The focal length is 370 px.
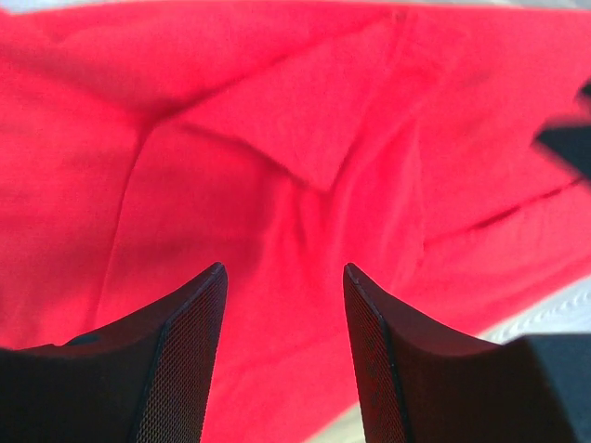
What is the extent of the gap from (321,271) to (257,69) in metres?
0.11

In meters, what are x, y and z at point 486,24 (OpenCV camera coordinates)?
(0.115, -0.118, 0.216)

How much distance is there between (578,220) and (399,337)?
359 millimetres

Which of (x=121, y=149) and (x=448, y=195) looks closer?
(x=121, y=149)

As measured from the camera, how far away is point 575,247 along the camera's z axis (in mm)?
352

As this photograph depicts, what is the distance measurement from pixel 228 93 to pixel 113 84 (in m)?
0.04

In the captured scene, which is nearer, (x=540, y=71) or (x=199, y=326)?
(x=199, y=326)

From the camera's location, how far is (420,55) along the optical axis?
0.18m

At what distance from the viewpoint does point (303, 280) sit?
198mm

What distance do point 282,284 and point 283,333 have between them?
3.0 cm

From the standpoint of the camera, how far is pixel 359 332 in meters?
0.11

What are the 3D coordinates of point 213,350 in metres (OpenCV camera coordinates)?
(-0.028, 0.044, 0.123)

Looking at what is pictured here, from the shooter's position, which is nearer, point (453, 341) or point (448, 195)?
point (453, 341)

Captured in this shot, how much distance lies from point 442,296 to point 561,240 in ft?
0.52

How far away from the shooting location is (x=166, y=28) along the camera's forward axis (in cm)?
13.0

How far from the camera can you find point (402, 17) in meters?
0.18

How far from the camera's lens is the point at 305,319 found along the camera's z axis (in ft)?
0.68

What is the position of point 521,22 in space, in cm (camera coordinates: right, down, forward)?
(14.5, -12.8, 23.1)

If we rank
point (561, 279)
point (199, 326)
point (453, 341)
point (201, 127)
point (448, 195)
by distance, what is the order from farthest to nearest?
point (561, 279), point (448, 195), point (201, 127), point (199, 326), point (453, 341)

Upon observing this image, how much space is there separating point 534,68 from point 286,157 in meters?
0.20

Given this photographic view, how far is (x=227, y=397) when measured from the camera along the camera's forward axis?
0.645 feet

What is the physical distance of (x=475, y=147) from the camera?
0.24 meters

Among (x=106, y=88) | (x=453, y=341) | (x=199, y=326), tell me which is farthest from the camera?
(x=106, y=88)
